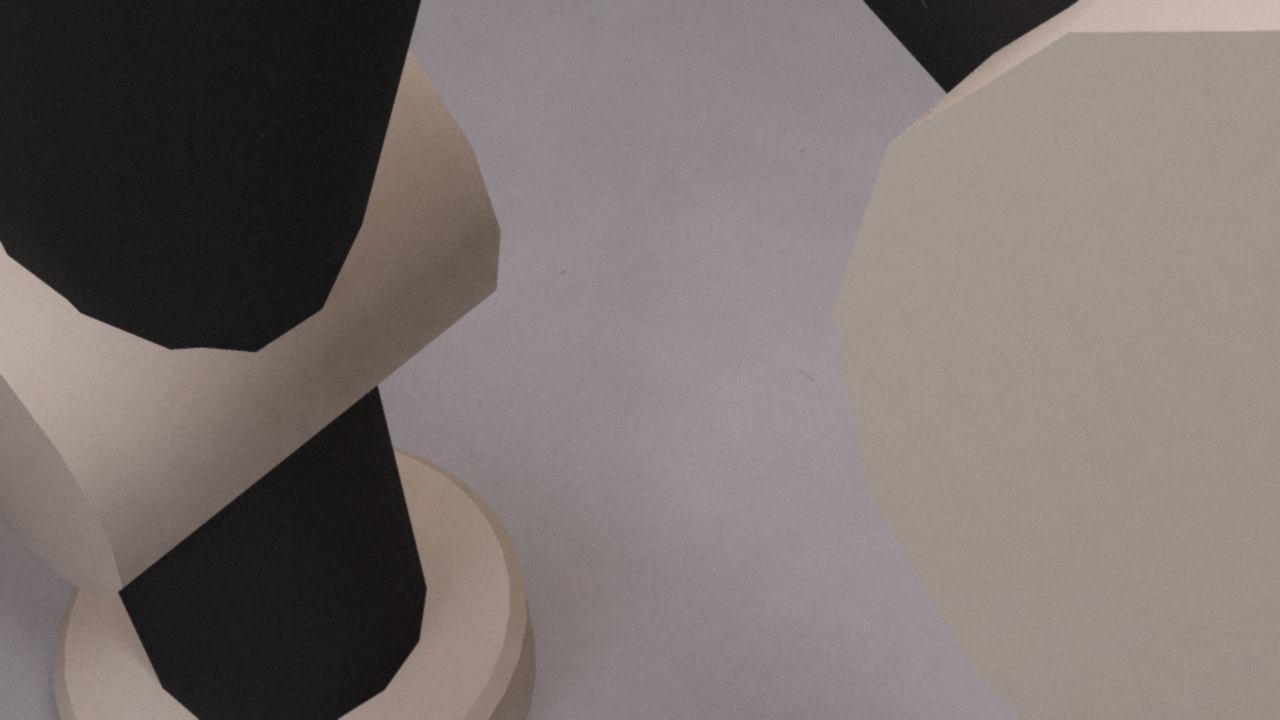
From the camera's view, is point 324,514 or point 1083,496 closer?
point 1083,496

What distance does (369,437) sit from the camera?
0.415 meters

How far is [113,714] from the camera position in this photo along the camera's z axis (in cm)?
46.5

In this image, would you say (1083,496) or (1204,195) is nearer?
(1204,195)

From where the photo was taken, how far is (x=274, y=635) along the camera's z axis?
0.427 m

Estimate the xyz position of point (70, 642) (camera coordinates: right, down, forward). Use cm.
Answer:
(-15.0, 7.4, 48.0)

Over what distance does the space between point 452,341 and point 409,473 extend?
0.089 meters

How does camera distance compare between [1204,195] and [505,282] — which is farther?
[505,282]

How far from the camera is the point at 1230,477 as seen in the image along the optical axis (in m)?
0.130

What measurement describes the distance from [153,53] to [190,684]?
233 mm

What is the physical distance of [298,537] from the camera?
40.7 centimetres

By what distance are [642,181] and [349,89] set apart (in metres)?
0.361

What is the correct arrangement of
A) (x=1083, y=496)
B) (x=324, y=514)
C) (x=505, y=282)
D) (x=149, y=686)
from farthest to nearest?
(x=505, y=282) > (x=149, y=686) > (x=324, y=514) > (x=1083, y=496)

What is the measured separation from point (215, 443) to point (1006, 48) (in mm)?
242

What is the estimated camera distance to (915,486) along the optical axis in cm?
15.9

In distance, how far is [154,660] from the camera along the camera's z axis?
0.455 m

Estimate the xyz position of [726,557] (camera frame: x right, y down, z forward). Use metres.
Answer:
(0.025, 0.057, 0.530)

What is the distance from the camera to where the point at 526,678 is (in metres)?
0.487

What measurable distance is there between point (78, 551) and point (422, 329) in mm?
83

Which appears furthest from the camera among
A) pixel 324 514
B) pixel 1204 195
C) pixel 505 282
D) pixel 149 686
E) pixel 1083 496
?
pixel 505 282

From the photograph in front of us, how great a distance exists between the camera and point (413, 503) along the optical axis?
50.5 centimetres

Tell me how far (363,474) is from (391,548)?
0.106 feet

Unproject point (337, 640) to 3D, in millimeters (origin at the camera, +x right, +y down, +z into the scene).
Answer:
(-73, 68, 440)
